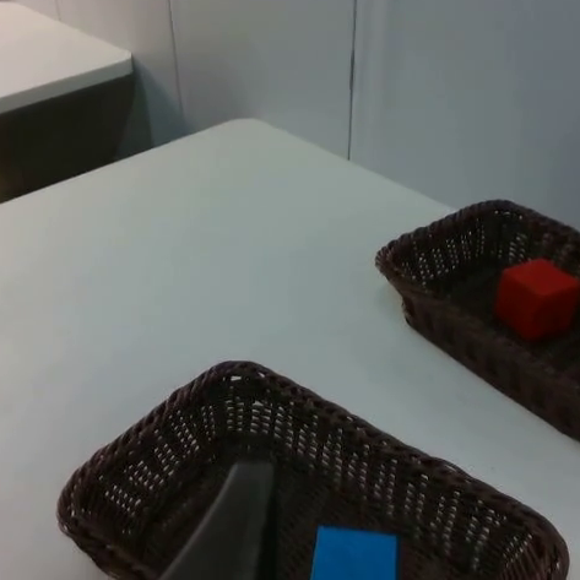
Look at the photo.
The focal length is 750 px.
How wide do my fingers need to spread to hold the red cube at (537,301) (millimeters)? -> 74 millimeters
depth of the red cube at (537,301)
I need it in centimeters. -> 64.9 centimeters
